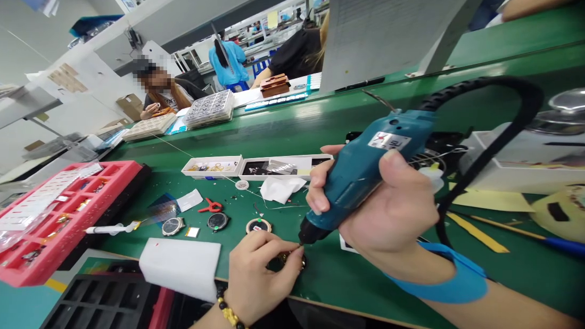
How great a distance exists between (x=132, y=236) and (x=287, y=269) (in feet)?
1.204

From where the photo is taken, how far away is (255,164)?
449 millimetres

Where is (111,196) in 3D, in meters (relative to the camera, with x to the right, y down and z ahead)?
(-0.428, 0.107, 0.279)

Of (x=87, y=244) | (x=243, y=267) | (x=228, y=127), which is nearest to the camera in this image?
(x=243, y=267)

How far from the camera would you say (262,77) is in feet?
3.217

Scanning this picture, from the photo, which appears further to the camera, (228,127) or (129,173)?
(228,127)

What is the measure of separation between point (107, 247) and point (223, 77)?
2.652 meters

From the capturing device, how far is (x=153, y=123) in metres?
0.724

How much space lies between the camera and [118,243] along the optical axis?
10.91 inches

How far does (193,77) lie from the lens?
1950 millimetres

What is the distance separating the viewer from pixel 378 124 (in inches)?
6.88

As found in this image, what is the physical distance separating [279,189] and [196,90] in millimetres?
1166

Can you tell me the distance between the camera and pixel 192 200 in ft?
1.198

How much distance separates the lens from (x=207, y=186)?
0.401 m

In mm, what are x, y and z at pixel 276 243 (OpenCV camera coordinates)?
(-22, 141, 232)

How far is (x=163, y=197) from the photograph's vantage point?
1.248 ft

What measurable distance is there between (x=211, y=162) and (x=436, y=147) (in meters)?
0.427

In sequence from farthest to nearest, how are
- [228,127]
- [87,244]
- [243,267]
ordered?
[228,127] → [87,244] → [243,267]

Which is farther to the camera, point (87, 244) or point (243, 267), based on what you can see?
point (87, 244)

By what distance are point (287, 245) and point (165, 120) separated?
0.956 metres

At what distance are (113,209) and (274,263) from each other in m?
0.426

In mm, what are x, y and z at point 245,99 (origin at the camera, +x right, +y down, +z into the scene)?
(-234, -450, 842)
